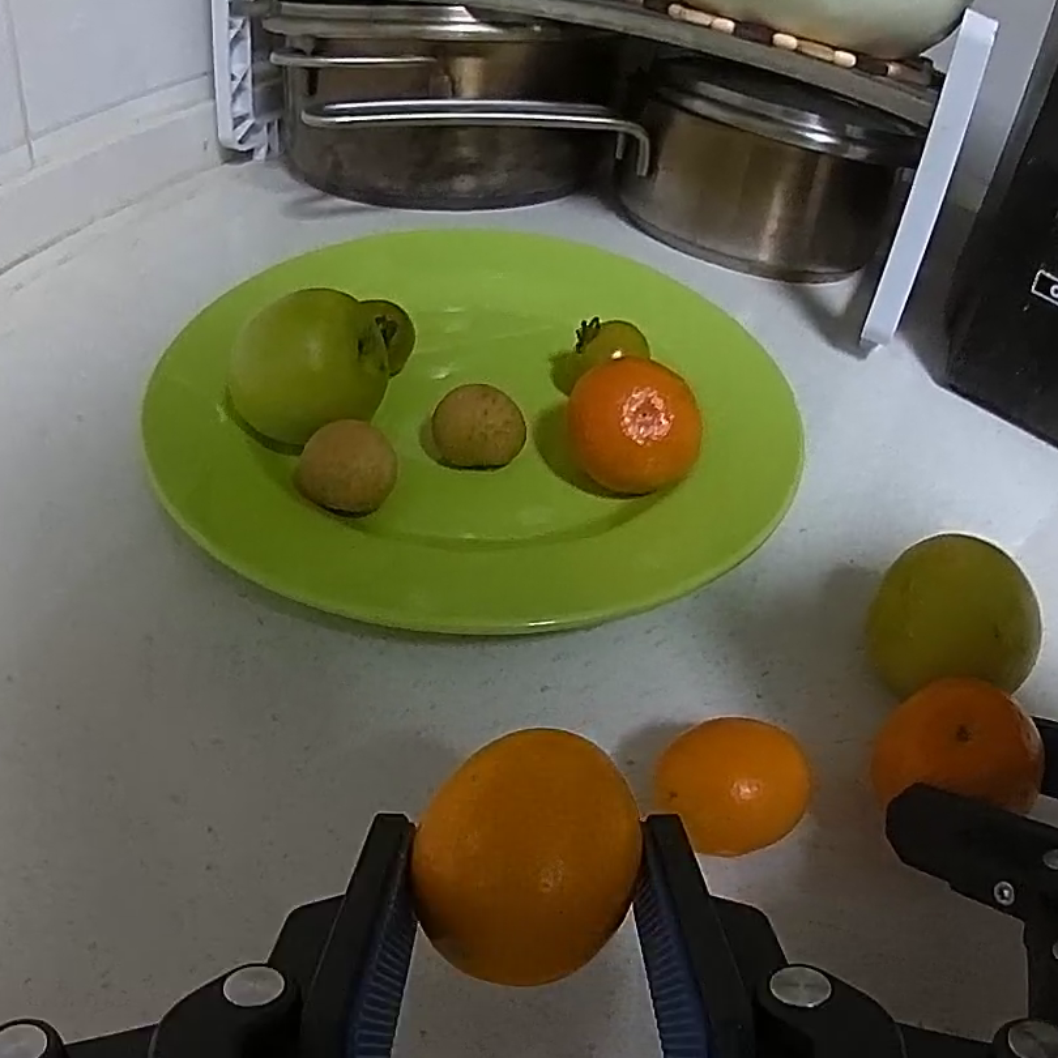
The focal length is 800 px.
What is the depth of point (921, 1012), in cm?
15.6
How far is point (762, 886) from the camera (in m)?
0.175
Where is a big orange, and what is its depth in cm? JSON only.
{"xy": [632, 414], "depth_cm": 22.2}
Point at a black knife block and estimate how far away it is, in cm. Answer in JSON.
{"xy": [1045, 320], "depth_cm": 27.9}
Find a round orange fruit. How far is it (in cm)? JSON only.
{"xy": [530, 844], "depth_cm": 10.0}
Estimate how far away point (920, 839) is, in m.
0.150
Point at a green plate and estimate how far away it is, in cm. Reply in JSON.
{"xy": [508, 550], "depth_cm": 21.7}
